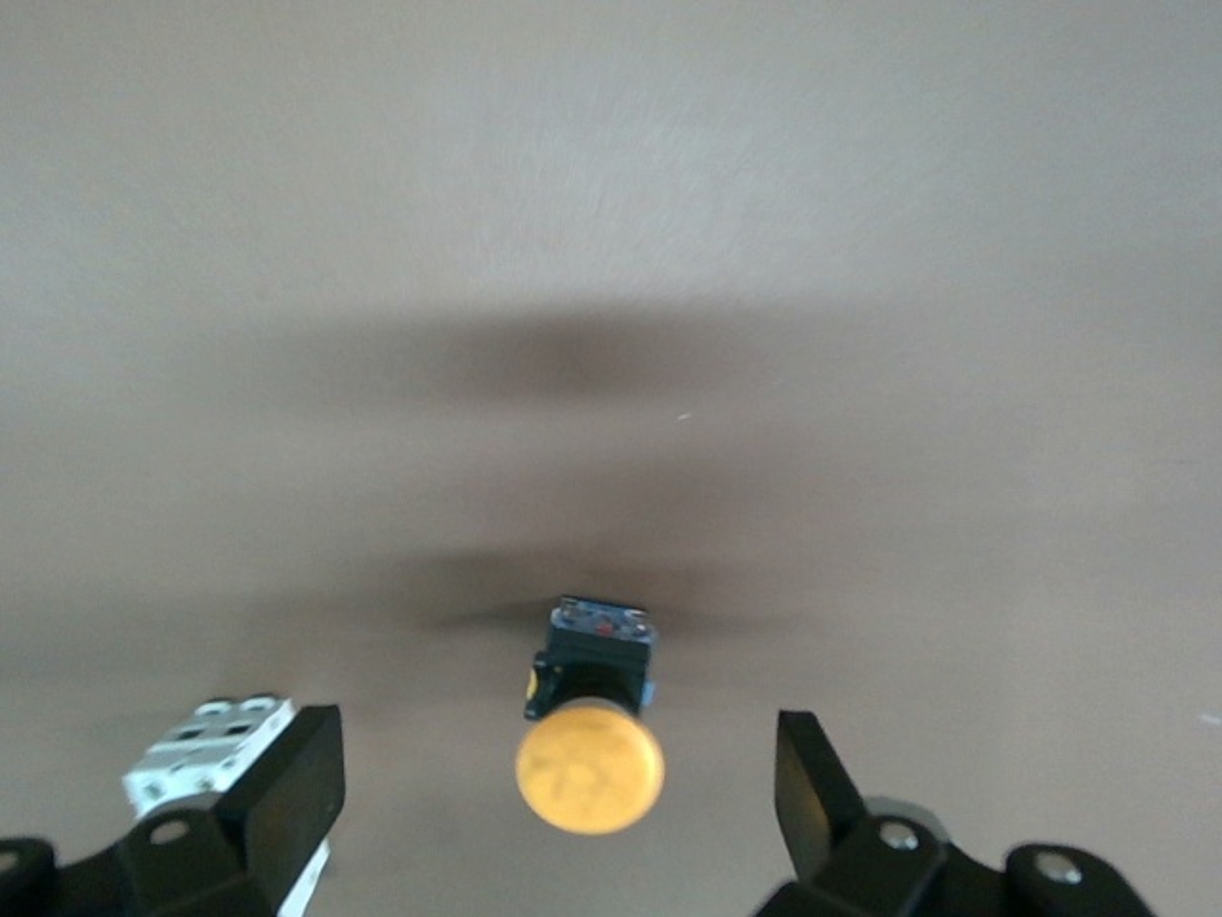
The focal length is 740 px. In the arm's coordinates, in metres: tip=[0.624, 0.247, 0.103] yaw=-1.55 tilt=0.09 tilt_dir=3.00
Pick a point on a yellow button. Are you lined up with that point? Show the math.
Yellow button: pixel (592, 768)
Where the gripper would land: (587, 565)
Gap right in the image ~ 0.004 m
Gap up in the image ~ -0.028 m
Image right, in the arm's axes = (cos(yaw), sin(yaw)) = (cos(-1.55), sin(-1.55)) = (0.021, -1.000)
Image up, in the arm's axes = (-sin(yaw), cos(yaw)) = (1.000, 0.021)
Move = gap right * image right + gap up * image up = 0.004 * (0.021, -1.000) + (-0.028) * (1.000, 0.021) = (-0.028, -0.005) m
Target = tip + move = (0.624, 0.247) + (-0.028, -0.005) = (0.596, 0.242) m
Length of the move = sqrt((-0.028)**2 + (-0.005)**2) = 0.028 m
Lined up (within 0.02 m)? 0.028 >= 0.02, so no
